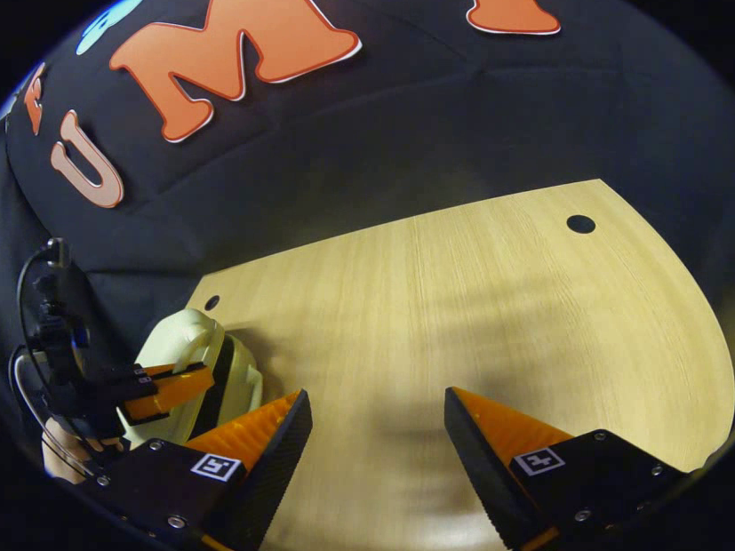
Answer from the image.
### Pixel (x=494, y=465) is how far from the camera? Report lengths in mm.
69mm.

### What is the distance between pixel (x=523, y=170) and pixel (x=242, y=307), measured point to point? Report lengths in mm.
662mm.

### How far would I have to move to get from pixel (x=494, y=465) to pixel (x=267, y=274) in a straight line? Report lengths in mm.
630mm.

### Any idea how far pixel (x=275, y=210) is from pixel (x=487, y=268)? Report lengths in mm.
412mm.

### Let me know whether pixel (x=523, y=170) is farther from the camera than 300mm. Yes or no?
Yes.

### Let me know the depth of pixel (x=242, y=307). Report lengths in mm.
580mm.

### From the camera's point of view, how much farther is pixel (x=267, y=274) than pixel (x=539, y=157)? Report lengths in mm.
210mm.

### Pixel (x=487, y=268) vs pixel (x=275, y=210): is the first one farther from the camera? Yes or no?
No.

